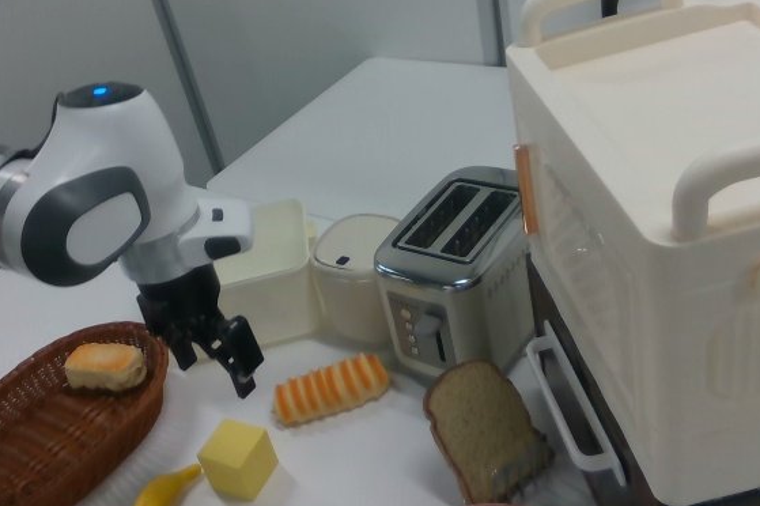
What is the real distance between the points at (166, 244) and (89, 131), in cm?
12.8
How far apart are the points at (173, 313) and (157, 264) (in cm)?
6.4
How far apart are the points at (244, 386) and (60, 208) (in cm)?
29.9
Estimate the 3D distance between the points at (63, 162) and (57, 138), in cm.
2.6
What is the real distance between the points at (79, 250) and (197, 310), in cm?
17.2
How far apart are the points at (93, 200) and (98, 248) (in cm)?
4.0
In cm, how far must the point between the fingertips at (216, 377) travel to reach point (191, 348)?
4.7
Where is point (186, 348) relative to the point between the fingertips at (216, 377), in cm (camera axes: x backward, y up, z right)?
-1.6, 2.8, -3.5
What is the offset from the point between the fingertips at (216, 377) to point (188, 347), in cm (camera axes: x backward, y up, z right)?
-1.8, 2.9, -3.4
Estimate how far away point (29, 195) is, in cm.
64.4
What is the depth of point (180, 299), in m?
0.782
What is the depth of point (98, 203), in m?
0.652
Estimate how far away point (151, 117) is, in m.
0.700
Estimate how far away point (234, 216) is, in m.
0.777
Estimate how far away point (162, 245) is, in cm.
74.0
